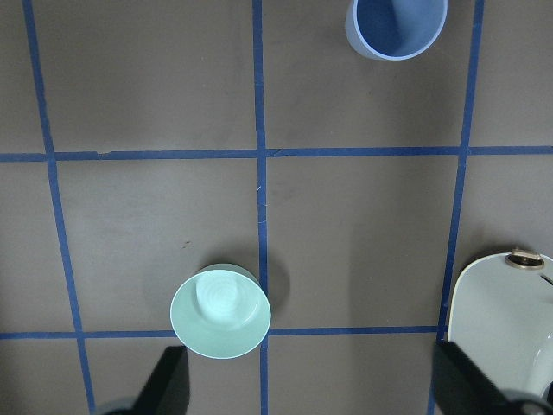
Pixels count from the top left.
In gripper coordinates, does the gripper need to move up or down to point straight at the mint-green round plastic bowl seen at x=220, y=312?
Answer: Down
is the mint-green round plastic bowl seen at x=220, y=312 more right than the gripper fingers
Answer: Nope
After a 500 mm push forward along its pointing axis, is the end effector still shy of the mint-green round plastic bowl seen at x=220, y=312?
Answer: Nope
